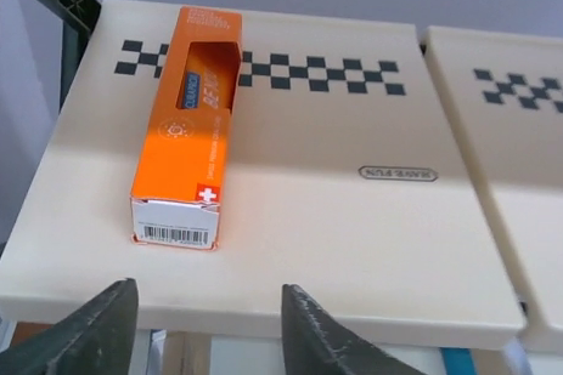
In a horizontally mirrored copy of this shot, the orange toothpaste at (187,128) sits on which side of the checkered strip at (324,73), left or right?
right

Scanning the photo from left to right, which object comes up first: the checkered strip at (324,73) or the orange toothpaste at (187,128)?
the orange toothpaste

